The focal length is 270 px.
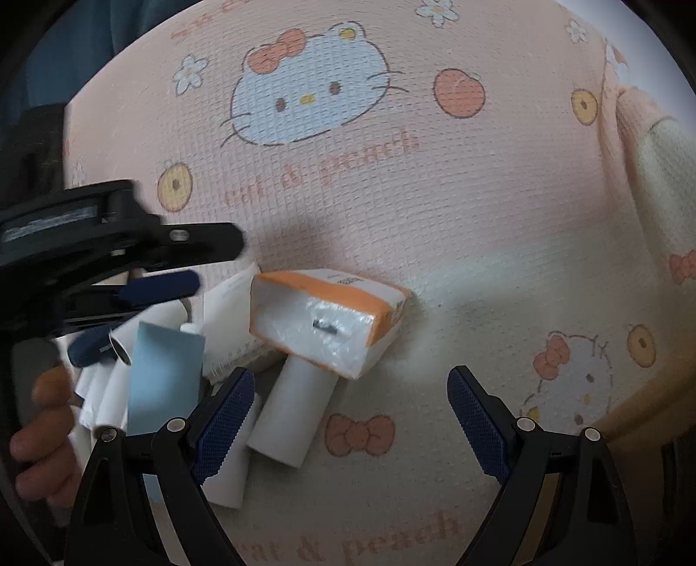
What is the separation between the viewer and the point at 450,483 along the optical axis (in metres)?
0.15

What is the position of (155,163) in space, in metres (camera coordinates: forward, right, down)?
(0.246, -0.244, -0.162)

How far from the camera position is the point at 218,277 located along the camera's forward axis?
269mm

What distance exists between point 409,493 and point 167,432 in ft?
0.55

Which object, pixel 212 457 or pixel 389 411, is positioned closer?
pixel 212 457

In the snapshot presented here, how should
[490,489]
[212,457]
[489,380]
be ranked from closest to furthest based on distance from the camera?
1. [212,457]
2. [490,489]
3. [489,380]

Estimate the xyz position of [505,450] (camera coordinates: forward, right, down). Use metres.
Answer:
(0.059, 0.046, 0.047)

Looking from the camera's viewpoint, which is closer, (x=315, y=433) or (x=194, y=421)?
(x=194, y=421)

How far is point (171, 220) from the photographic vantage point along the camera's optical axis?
27.4cm

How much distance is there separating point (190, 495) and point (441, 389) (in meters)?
0.20

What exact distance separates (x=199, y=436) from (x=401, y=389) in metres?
0.17

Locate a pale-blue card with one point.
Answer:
[165, 379]

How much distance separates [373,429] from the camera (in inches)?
7.20

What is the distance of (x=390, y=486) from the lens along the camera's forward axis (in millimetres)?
153

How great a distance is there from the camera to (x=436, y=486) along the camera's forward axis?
15.0 centimetres

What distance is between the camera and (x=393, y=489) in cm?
15.1

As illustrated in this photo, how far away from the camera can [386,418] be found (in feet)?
0.62

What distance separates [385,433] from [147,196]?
0.37 m
